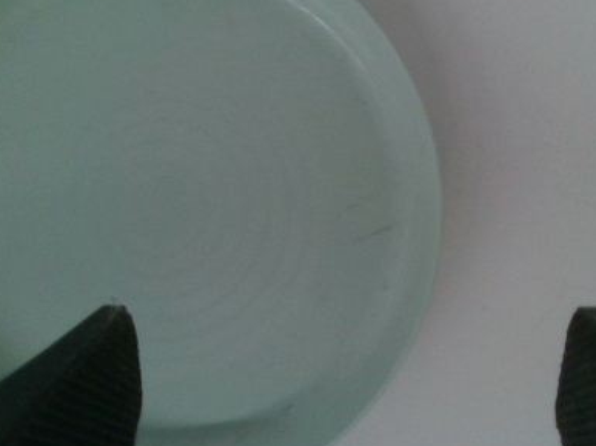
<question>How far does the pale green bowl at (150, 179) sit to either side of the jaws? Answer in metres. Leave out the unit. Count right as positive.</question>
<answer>-0.061</answer>
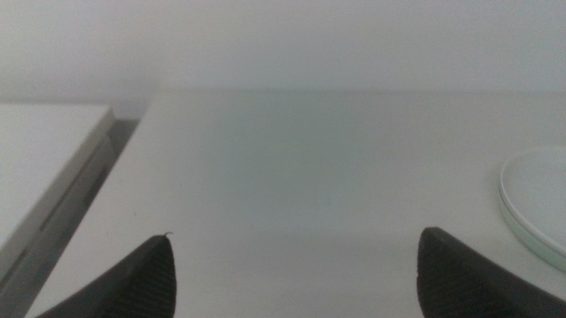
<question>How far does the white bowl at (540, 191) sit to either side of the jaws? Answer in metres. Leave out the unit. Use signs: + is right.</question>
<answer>0.275</answer>
